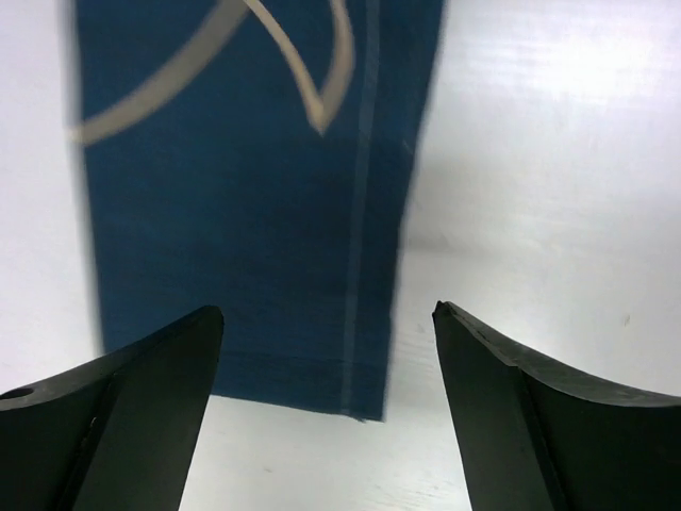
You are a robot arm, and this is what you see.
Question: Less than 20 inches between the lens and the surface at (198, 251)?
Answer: Yep

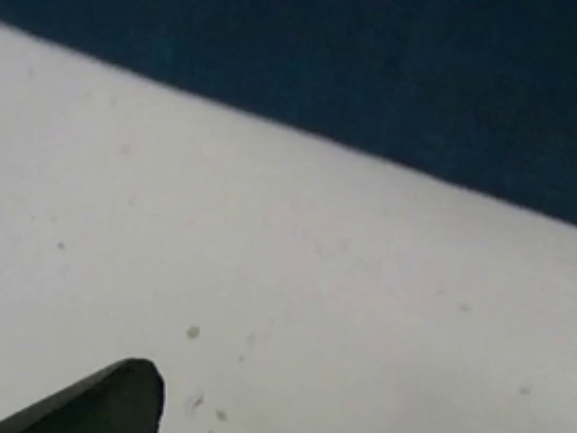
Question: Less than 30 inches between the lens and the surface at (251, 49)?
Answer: Yep

